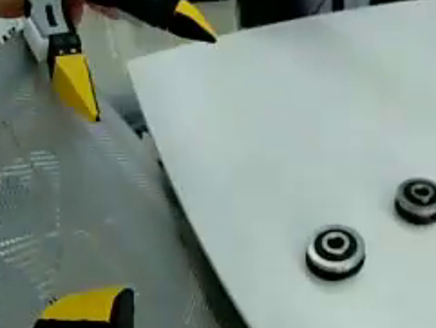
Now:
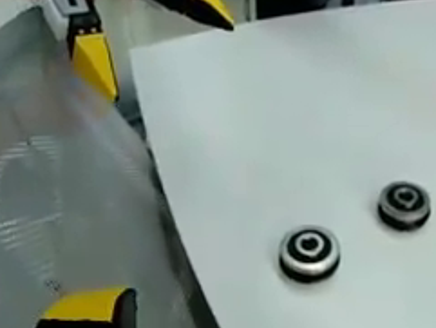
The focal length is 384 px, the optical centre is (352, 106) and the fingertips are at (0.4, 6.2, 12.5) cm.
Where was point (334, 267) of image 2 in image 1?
[360, 264]
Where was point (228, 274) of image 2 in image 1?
[256, 275]
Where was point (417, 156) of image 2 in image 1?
[423, 154]
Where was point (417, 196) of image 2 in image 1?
[432, 191]
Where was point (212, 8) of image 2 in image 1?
[194, 22]
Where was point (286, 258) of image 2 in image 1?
[313, 257]
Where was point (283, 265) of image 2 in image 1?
[310, 264]
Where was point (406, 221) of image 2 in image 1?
[423, 216]
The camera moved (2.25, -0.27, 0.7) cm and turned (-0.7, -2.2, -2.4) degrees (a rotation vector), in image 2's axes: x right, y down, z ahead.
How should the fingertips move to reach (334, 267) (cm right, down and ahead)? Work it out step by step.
In image 1: (360, 264)
Lens distortion: large, but it mostly cancels out here
Without the rotation = (360, 264) rotated by (0.7, 2.2, 2.4) degrees = (368, 259)
Disparity in x = 368 - 334 = 34 px
Pixels from centre = 368 - 352 = 16 px
Depth = (focal length * move right - pixels from centre * move ahead) / disparity = (384 * 2.25 - 16 * 0.7) / 34 = (864 - 11.2) / 34 = 852.8 / 34 = 25.1 cm
Right of the camera ≈ -1.2 cm
Down from the camera ≈ 11.2 cm
From the fingertips = (right, down, depth) - fingertips = (-1.2, 11.2, 25.1) - (0.4, 6.2, 12.5) = (-1.6, 5.0, 12.6) cm
Between the fingers? no
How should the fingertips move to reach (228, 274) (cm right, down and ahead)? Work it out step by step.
In image 1: (256, 275)
Lens distortion: too large to triangulate
Estimated depth ≈ 24.5 cm
Right of the camera ≈ -8.8 cm
Down from the camera ≈ 12.0 cm
From the fingertips = (right, down, depth) - fingertips = (-8.8, 12.0, 24.5) - (0.4, 6.2, 12.5) = (-9.2, 5.8, 12.0) cm
Between the fingers? no
